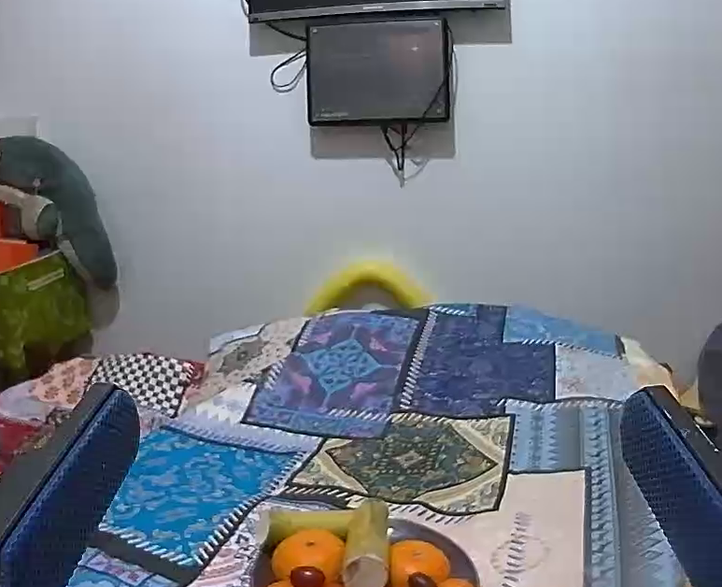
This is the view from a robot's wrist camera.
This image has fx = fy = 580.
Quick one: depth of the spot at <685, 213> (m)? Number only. 1.5
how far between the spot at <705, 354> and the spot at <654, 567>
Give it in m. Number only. 1.4
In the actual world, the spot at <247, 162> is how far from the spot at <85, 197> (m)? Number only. 0.6
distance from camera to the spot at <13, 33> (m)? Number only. 1.7
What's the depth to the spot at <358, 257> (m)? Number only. 1.7
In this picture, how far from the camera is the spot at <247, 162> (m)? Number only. 1.7
